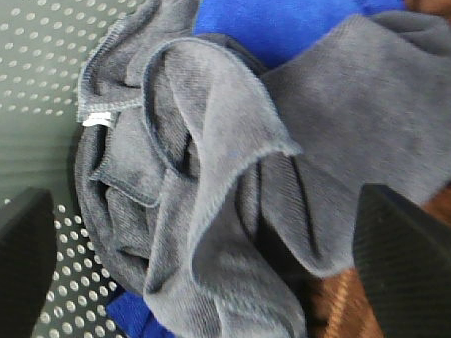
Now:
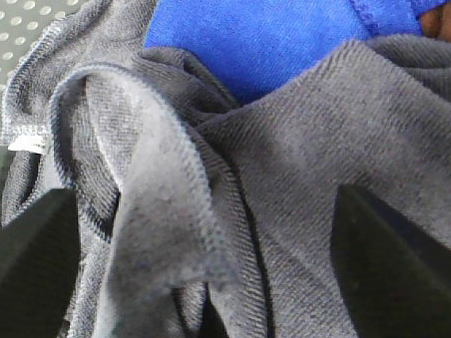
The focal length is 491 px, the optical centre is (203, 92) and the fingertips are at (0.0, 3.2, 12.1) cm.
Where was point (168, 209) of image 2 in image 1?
[246, 120]
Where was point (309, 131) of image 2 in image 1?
[330, 77]
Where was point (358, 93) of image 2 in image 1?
[363, 48]
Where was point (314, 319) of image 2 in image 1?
[342, 212]
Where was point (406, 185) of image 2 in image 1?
[400, 110]
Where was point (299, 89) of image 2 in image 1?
[321, 47]
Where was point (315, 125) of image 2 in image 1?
[335, 72]
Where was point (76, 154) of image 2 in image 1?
[157, 110]
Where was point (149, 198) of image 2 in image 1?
[230, 118]
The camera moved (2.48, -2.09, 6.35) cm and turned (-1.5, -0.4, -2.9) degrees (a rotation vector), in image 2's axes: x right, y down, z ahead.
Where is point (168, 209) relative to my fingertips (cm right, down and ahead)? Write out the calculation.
In image 1: (246, 120)
Lens distortion: small
Without the rotation = (246, 120) rotated by (1.5, 0.4, 2.9) degrees = (248, 109)
Shift in y = 109 - 209 = -100 px
Pixels from centre = 109 - 92 = 17 px
Depth = (focal length * move down - pixels from centre * move ahead) / shift = (491 * (-2.09) - 17 * 6.35) / (-100) = (-1026.19 - 107.95) / (-100) = -1134.14 / (-100) = 11.3 cm
Right of the camera = (x - centre x) * depth / focal length = (168 - 203) * 11.3 / 491 = -0.8 cm
Down from the camera = (y - centre y) * depth / focal length = (209 - 92) * 11.3 / 491 = 2.7 cm
Offset = (right, down, depth) - fingertips = (-0.8, 2.7, 11.3) - (0.0, 3.2, 12.1) = (-0.8, -0.5, -0.8) cm
Is that point where the fingertips would close? yes
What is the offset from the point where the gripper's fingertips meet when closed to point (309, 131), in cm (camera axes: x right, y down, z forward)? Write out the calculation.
In image 1: (330, 77)
Lens distortion: small
Without the rotation = (330, 77) rotated by (1.5, 0.4, 2.9) degrees = (335, 71)
Shift in y = 71 - 131 = -60 px
Pixels from centre = 71 - 92 = -21 px
Depth = (focal length * move down - pixels from centre * move ahead) / shift = (491 * (-2.09) - (-21) * 6.35) / (-60) = (-1026.19 - (-133.35)) / (-60) = -892.84 / (-60) = 14.9 cm
Right of the camera = (x - centre x) * depth / focal length = (309 - 203) * 14.9 / 491 = 3.2 cm
Down from the camera = (y - centre y) * depth / focal length = (131 - 92) * 14.9 / 491 = 1.2 cm
Offset = (right, down, depth) - fingertips = (3.2, 1.2, 14.9) - (0.0, 3.2, 12.1) = (3.2, -2.0, 2.8) cm
Is that point where the fingertips would close? no
